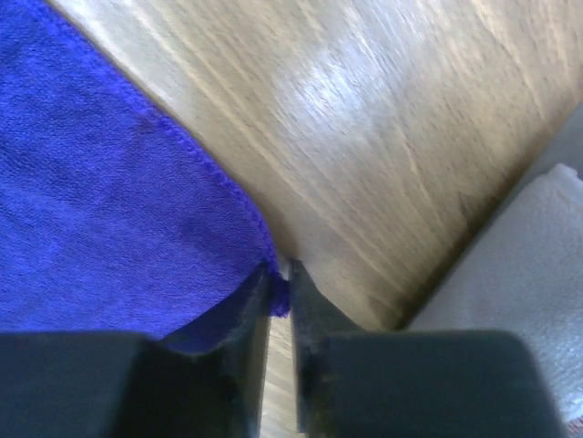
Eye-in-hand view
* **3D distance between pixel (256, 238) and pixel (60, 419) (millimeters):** 112
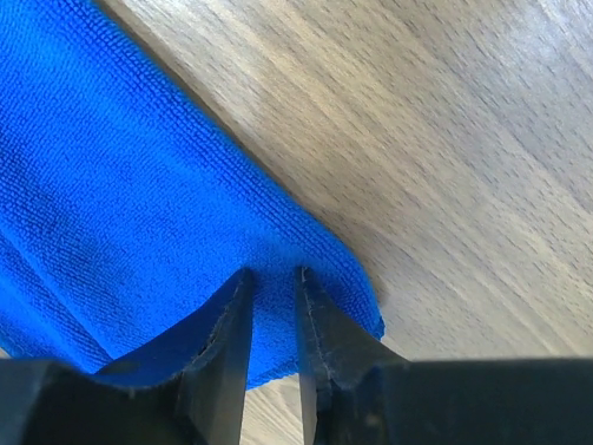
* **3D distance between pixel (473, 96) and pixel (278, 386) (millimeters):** 134
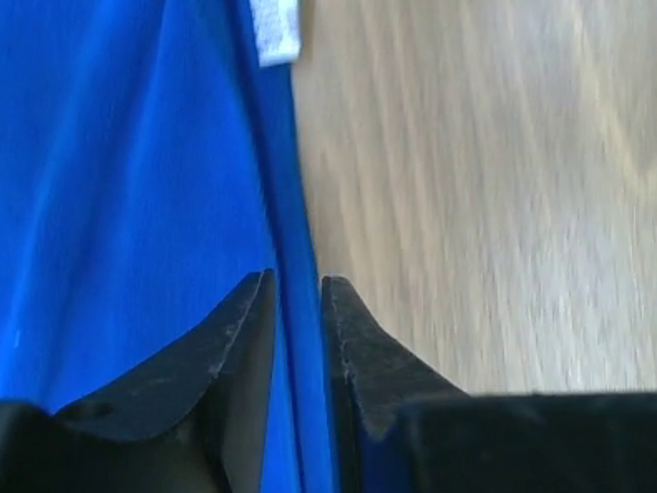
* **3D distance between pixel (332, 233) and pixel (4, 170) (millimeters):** 109
